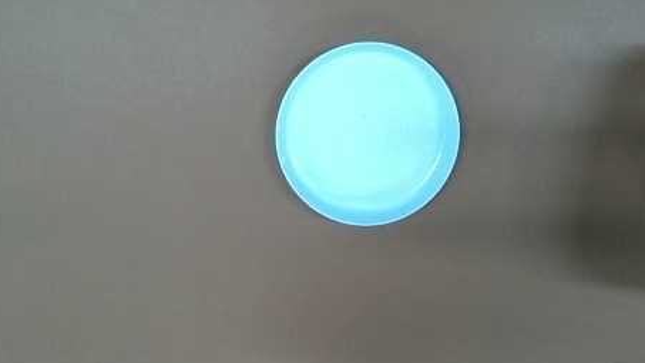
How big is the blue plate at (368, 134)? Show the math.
Physical size ≈ 18.6 cm
Edge pixels: (368, 41), (368, 225)
Size in the image = 225 − 41 = 184 px
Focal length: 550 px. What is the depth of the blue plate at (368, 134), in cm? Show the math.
Distance = focal length × physical size ÷ size in the image = 550 × 18.6 ÷ 184 = 55.6 cm
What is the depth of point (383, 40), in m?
0.551
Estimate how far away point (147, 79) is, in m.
0.567
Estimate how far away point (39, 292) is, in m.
0.627
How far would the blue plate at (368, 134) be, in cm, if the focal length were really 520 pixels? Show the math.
Distance = focal length × physical size ÷ size in the image = 520 × 18.6 ÷ 184 = 52.6 cm
